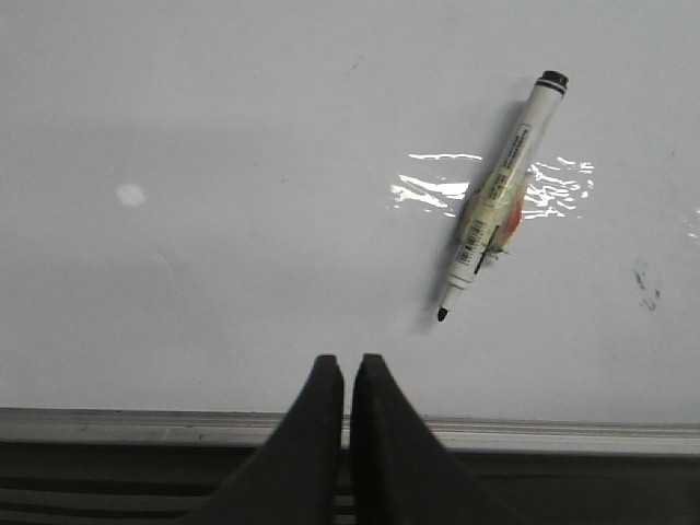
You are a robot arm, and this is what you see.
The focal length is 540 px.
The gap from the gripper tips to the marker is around 17.9 centimetres.
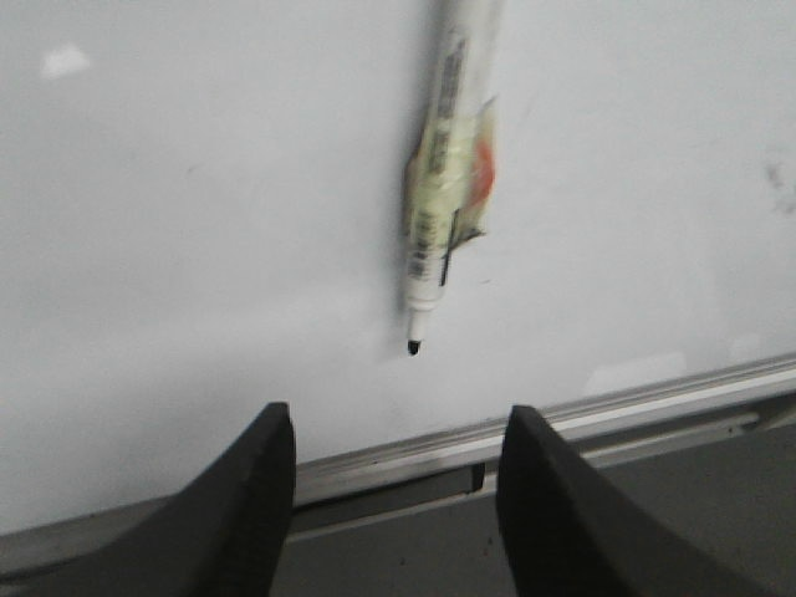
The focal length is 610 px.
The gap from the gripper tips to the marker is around 9.4 centimetres.
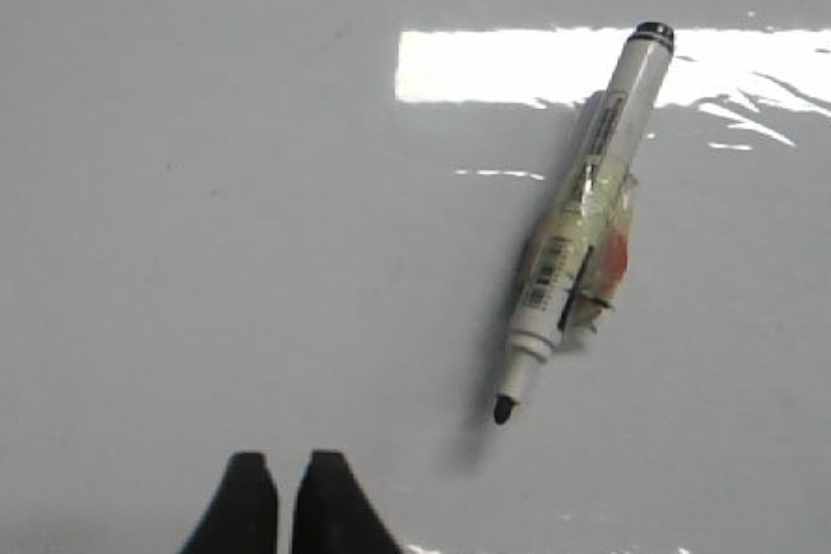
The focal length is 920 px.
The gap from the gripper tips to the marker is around 17.4 centimetres.
